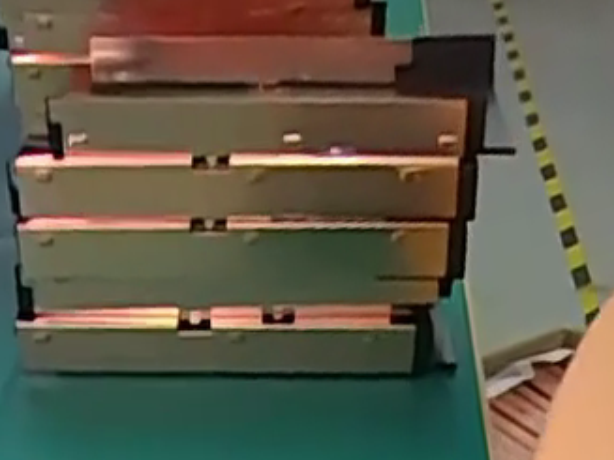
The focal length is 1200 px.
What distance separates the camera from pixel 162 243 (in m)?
0.46

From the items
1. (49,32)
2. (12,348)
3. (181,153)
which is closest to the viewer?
(181,153)

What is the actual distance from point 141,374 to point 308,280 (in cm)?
8.5

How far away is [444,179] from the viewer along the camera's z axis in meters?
0.45

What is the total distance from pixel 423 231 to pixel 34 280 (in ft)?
0.51

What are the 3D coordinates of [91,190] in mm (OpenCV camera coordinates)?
(-81, -15, 448)

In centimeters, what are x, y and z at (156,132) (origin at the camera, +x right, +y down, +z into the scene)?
(-5.5, -3.6, 43.6)

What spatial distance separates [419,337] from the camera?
0.50 m

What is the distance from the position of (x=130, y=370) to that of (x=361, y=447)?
0.11m

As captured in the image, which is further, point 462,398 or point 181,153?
point 462,398

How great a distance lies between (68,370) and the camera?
1.641 feet

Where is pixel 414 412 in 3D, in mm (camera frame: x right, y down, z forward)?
(46, 78, 516)

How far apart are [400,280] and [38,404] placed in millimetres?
164

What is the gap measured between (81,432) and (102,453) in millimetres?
13

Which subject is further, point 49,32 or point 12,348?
point 49,32

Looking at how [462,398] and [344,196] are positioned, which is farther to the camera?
[462,398]

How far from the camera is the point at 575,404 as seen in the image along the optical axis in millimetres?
312

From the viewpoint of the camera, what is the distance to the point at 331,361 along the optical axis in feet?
1.65

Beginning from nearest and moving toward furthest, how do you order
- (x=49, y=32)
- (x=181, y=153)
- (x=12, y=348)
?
(x=181, y=153) < (x=12, y=348) < (x=49, y=32)

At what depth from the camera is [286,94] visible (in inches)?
20.36

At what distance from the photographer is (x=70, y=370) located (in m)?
0.50

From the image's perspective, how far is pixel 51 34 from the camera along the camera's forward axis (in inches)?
21.94

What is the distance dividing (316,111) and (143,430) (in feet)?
0.55
